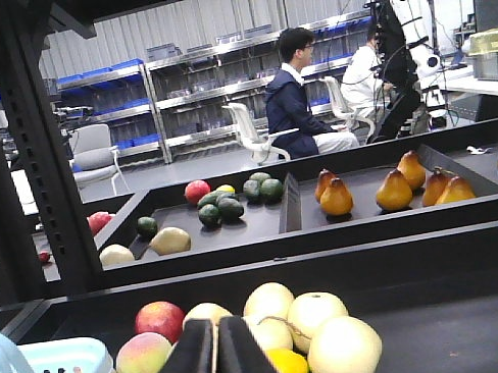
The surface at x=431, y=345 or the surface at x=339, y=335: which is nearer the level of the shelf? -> the surface at x=431, y=345
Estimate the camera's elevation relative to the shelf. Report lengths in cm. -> 37.4 centimeters
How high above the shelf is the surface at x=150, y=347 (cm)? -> 5.8 centimeters
